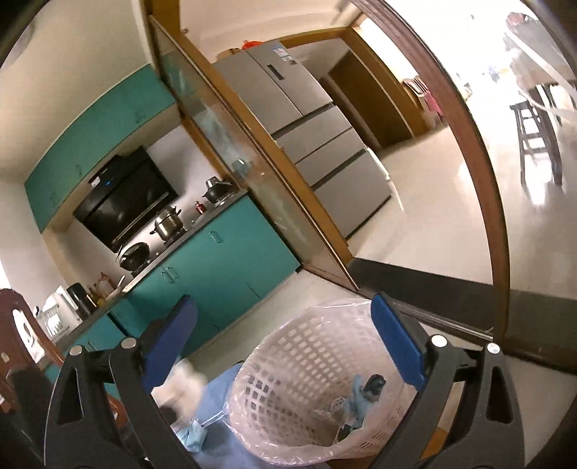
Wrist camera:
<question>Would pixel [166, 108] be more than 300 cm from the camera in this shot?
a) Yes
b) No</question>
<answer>b</answer>
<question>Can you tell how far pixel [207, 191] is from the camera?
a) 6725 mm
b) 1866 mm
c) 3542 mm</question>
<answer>b</answer>
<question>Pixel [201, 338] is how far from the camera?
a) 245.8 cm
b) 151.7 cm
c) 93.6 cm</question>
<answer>b</answer>
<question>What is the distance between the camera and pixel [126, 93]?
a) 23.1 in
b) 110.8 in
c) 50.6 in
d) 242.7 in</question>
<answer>c</answer>
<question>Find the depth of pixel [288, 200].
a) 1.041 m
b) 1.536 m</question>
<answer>a</answer>
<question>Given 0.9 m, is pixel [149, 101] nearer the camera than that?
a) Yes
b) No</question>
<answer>b</answer>
